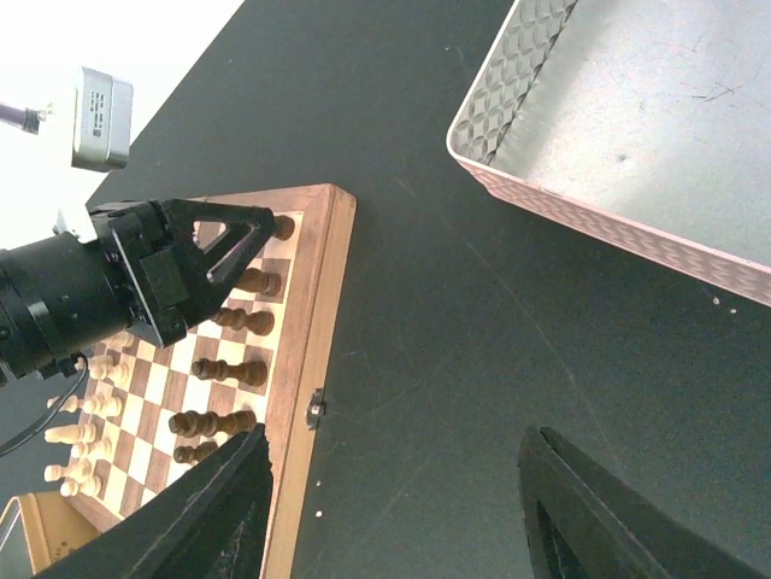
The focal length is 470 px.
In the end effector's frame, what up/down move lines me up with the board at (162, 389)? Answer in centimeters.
Down by 16cm
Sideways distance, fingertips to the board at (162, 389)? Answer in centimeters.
Left by 18cm
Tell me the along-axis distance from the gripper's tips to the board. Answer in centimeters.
23cm
